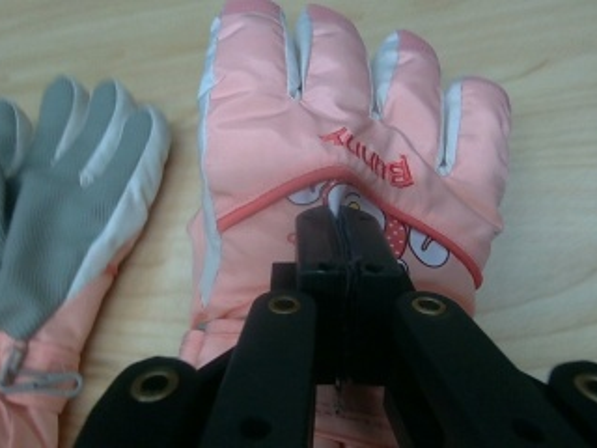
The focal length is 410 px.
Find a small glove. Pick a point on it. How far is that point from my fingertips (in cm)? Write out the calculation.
Where the fingertips would meet: pixel (324, 247), depth ~ 11.2 cm
Small glove: pixel (333, 131), depth ~ 11.6 cm
Ahead = object depth - fingertip depth = 11.6 - 11.2 = 0.4 cm
Right of the fingertips ~ 0.3 cm
Down from the fingertips ~ -3.3 cm
Total distance = sqrt(ahead**2 + right**2 + down**2) = sqrt(0.4**2 + 0.3**2 + (-3.3)**2) = 3.3 cm
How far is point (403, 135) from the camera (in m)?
0.128
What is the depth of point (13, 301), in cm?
15.7
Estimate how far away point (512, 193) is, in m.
0.168
